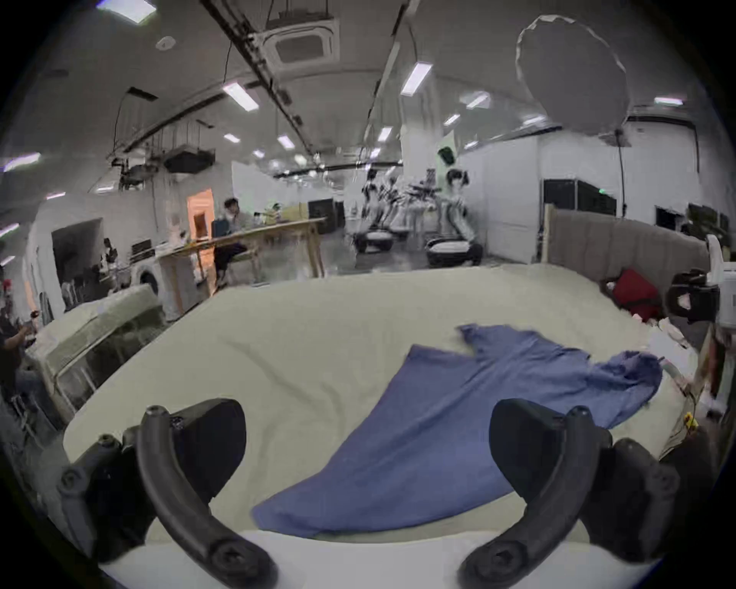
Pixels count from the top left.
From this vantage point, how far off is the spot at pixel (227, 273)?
approx. 262 centimetres
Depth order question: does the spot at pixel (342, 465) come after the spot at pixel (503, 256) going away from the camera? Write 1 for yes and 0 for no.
0
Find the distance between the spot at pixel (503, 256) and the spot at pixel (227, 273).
approx. 396 centimetres
